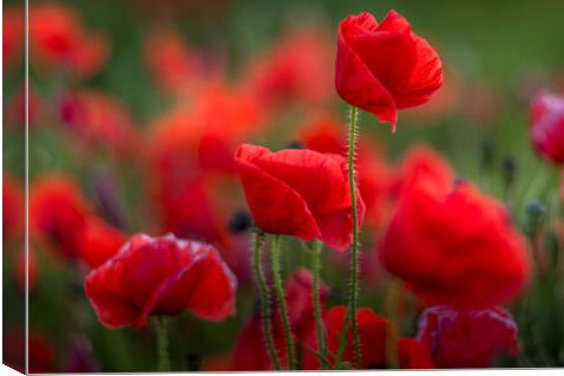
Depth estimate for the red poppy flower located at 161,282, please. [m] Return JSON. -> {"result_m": 0.826}
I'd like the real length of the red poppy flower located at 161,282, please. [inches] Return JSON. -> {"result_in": 2.5}
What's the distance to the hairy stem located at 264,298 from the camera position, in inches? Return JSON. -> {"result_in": 33.5}
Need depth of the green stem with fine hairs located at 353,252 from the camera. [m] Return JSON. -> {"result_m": 0.822}
